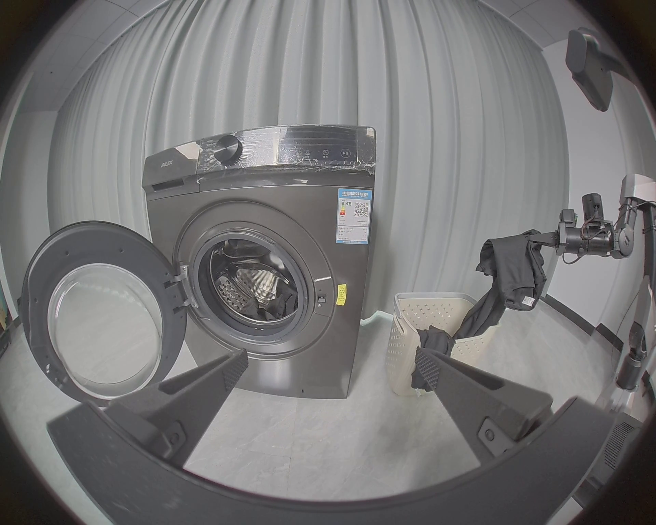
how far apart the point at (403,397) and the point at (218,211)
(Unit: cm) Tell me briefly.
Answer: Somewhere around 88.3 centimeters.
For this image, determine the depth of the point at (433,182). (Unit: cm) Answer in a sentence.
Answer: I'd estimate 83.8 centimeters.
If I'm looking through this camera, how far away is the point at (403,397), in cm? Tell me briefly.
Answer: 56.5 centimeters or so.
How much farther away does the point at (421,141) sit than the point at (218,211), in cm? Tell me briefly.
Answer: Estimated 38.0 centimeters.
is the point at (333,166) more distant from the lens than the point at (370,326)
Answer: Nope.
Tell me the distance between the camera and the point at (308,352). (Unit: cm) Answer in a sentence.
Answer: That's 47.4 centimeters.
